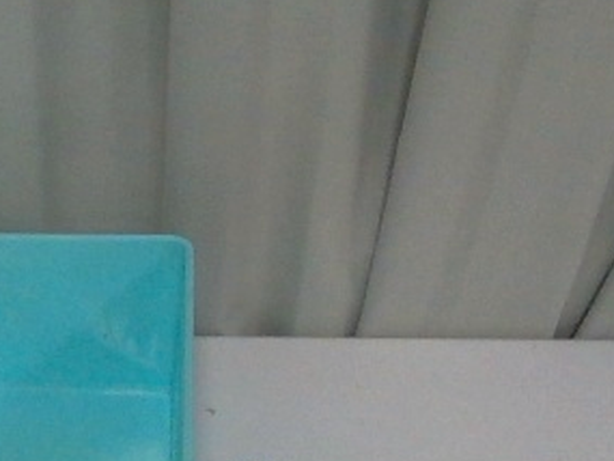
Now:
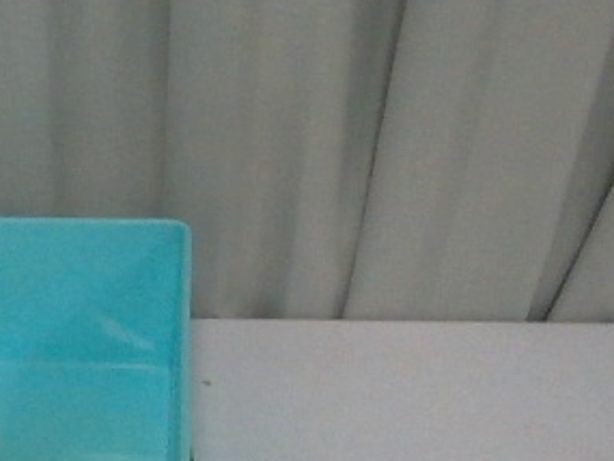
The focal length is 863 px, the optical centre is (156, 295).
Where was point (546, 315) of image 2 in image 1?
[575, 332]
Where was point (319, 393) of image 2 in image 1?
[333, 421]
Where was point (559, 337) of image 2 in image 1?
[589, 355]
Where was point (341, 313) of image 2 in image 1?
[354, 330]
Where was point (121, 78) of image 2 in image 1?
[117, 80]
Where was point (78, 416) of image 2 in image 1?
[71, 450]
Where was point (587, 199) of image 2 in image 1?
out of view
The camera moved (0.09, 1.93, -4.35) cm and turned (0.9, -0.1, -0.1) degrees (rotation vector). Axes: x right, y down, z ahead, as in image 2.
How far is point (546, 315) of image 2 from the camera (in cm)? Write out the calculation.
Match in image 1: (575, 332)
Lens distortion: small
With the camera's turn undone = (575, 332) rotated by (-0.9, 0.1, 0.1) degrees = (577, 346)
Shift in x = 577 - 546 = 31 px
Pixels from centre = 577 - 156 = 421 px
Depth = (focal length * move right - pixels from centre * move ahead) / shift = (863 * 0.09 - 421 * (-4.35)) / 31 = (77.67 - (-1831.35)) / 31 = 1909.02 / 31 = 61.6 cm
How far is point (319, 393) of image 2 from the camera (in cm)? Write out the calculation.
Match in image 1: (333, 421)
Lens distortion: small
With the camera's turn undone = (333, 421) rotated by (-0.9, 0.1, 0.1) degrees = (335, 435)
Shift in y = 435 - 393 = 42 px
Pixels from centre = 435 - 295 = 140 px
Depth = (focal length * move down - pixels from centre * move ahead) / shift = (863 * 1.93 - 140 * (-4.35)) / 42 = (1665.59 - (-609)) / 42 = 2274.59 / 42 = 54.2 cm
